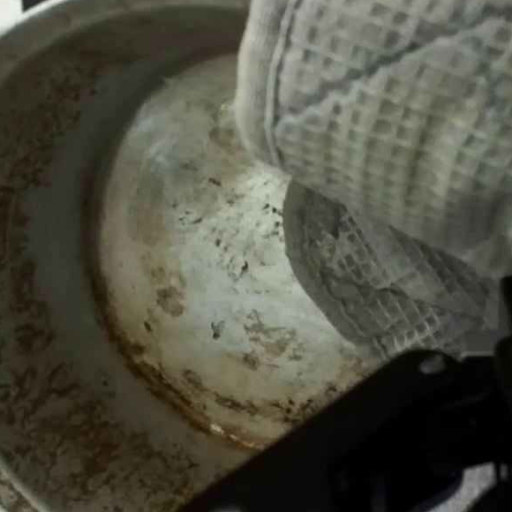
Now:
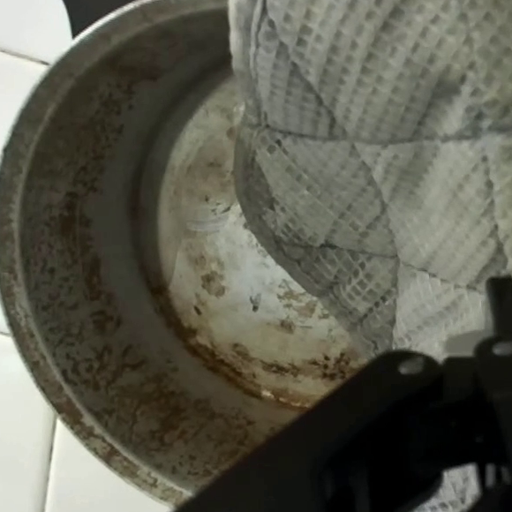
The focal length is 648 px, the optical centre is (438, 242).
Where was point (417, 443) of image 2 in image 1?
on the gripper
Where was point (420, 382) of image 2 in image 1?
on the gripper
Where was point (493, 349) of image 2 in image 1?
on the gripper
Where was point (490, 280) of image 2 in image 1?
moved
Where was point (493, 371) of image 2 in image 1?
on the gripper
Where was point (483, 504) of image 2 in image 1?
on the gripper
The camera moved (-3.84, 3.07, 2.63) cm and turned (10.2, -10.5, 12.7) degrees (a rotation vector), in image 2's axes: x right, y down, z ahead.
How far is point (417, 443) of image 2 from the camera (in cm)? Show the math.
Same point in image 1: it moves with the camera, so can't triangulate
Depth ~ 11.8 cm
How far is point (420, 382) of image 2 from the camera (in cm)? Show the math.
Same point in image 1: it moves with the camera, so can't triangulate
Depth ~ 11.5 cm
